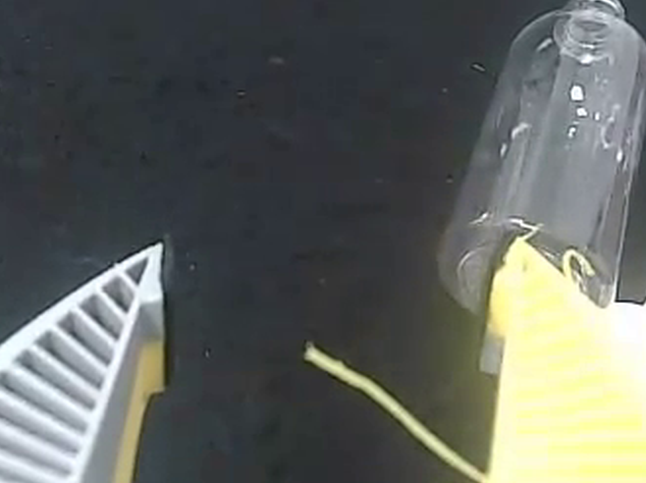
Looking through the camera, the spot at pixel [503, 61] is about 285 millimetres away.
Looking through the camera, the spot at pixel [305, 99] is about 263 millimetres away.
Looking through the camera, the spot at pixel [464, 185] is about 250 millimetres away.
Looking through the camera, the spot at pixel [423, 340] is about 224 millimetres away.
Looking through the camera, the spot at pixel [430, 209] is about 248 millimetres away.
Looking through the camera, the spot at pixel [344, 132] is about 259 millimetres away.
